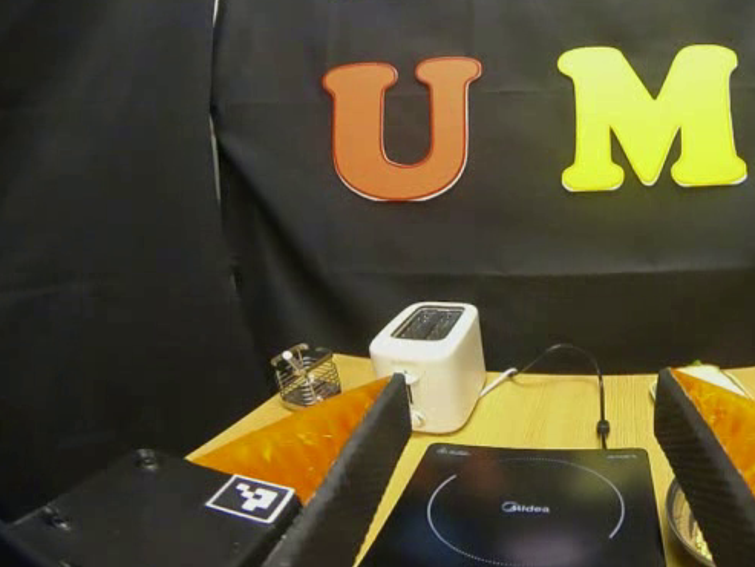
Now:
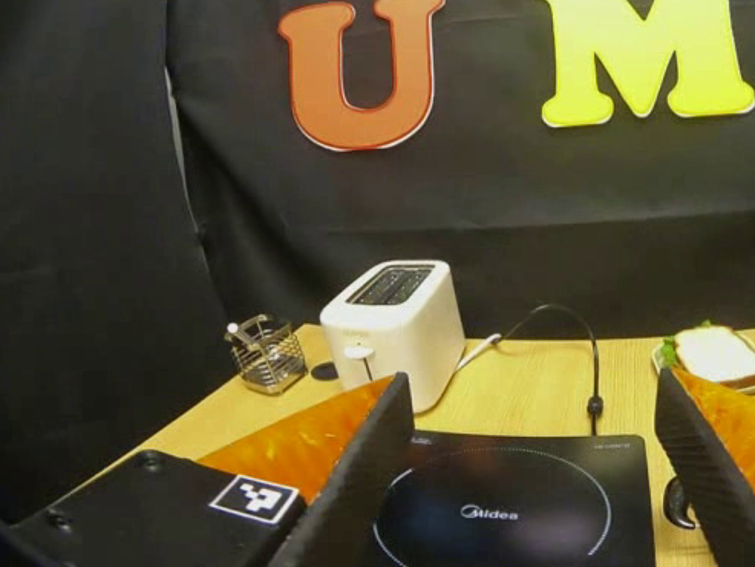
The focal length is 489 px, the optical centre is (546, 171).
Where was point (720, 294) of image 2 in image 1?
[708, 339]
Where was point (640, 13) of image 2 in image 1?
[652, 92]
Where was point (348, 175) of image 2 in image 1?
[382, 222]
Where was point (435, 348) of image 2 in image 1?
[466, 379]
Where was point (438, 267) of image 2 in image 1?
[468, 309]
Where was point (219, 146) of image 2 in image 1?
[259, 185]
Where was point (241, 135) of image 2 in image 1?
[280, 177]
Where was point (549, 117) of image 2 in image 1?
[567, 182]
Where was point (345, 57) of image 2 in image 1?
[386, 115]
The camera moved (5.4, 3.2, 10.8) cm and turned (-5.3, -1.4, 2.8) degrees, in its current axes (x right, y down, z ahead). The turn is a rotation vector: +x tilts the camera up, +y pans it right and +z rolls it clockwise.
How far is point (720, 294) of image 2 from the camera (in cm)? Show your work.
Match in image 1: (708, 339)
Lens distortion: too large to triangulate
Depth ≈ 75.2 cm
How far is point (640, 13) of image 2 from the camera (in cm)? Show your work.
Match in image 1: (652, 92)
Lens distortion: too large to triangulate
Depth ≈ 71.4 cm
